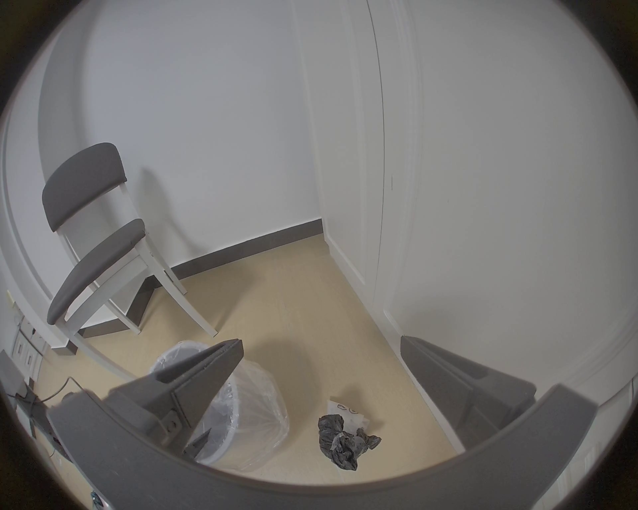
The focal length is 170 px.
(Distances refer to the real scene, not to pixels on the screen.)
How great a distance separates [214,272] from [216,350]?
0.923 m

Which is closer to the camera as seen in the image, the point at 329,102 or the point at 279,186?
the point at 329,102

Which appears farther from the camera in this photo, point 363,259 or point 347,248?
point 347,248

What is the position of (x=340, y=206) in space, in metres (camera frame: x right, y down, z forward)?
(0.061, -0.141, 0.474)

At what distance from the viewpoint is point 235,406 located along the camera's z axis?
18.9 cm

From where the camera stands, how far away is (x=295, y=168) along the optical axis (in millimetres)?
744

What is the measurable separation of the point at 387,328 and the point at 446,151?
1.347 feet

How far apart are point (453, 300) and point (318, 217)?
805mm

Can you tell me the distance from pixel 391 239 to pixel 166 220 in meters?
0.945

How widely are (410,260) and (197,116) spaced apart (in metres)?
0.881

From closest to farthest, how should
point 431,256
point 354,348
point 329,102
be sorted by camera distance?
1. point 431,256
2. point 329,102
3. point 354,348

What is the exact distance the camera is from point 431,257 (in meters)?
0.209

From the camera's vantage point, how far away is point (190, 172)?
592 millimetres

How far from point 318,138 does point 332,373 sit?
674 mm

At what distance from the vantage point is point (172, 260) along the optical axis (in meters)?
0.761

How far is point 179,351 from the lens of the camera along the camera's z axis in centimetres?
25.4

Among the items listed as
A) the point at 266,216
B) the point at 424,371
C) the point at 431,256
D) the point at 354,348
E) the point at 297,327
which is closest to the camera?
the point at 424,371

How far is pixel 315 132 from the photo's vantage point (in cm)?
45.2

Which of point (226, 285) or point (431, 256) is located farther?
point (226, 285)

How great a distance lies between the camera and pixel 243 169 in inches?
26.35

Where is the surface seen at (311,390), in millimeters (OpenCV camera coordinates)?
(-19, 355, 388)

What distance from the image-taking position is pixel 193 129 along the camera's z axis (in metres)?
0.502

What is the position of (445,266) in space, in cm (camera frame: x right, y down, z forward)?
(16.1, 1.3, 18.9)
